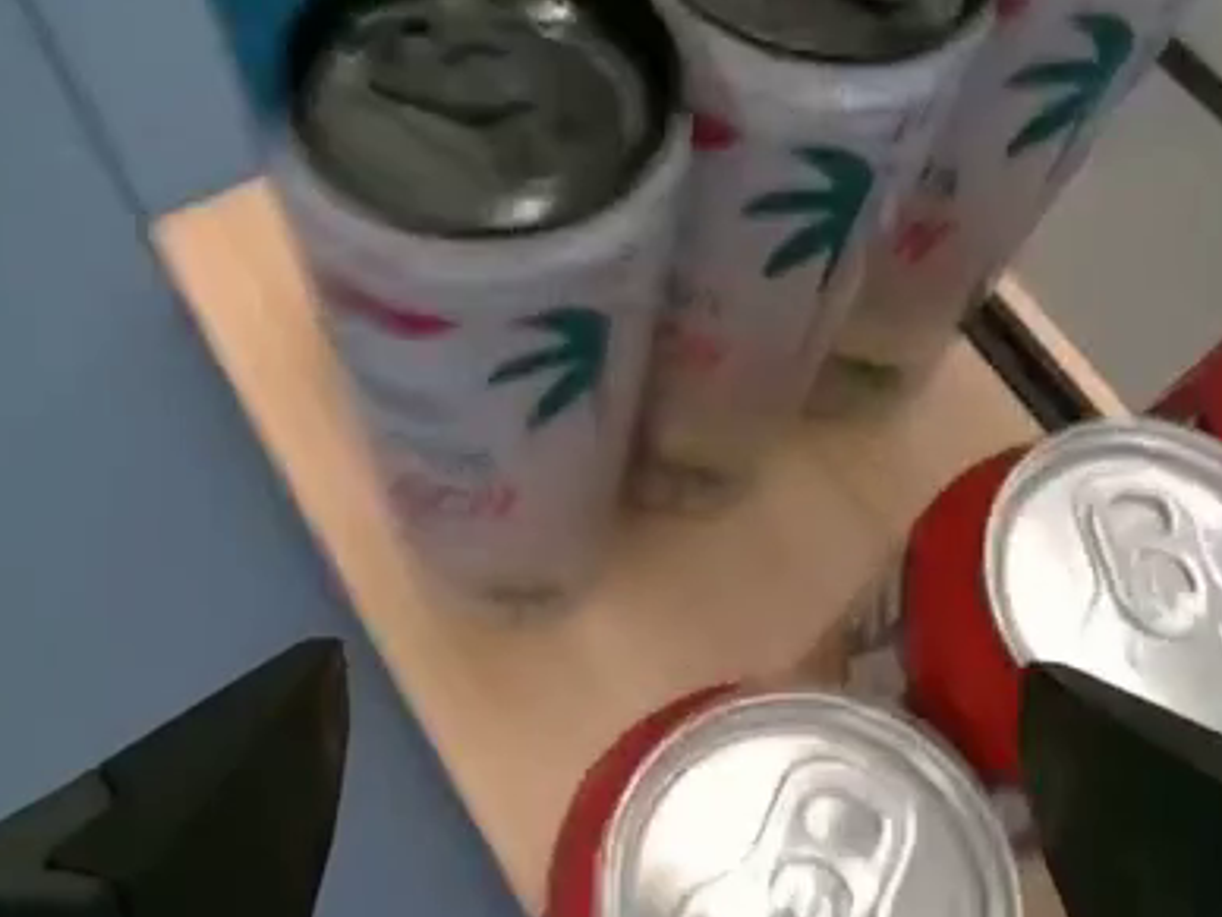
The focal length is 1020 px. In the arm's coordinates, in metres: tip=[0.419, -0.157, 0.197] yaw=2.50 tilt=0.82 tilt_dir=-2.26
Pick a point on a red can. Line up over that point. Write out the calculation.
Red can: at (795, 890)
Where the gripper would land: (671, 771)
Error right in the picture ≈ 0.016 m
Error up in the picture ≈ -0.014 m
Picture right, in the arm's axes = (cos(yaw), sin(yaw)) = (cos(2.50), sin(2.50)) = (-0.801, 0.598)
Picture up, in the arm's axes = (-sin(yaw), cos(yaw)) = (-0.598, -0.801)
Move = error right × picture right + error up × picture up = 0.016 × (-0.801, 0.598) + (-0.014) × (-0.598, -0.801) = (-0.004, 0.021) m
Target = tip + move = (0.419, -0.157) + (-0.004, 0.021) = (0.415, -0.136) m
Distance to move = √((-0.004)² + 0.021²) = 0.021 m
Lined up before the move (within 0.02 m)? 0.021 ≥ 0.02, so no
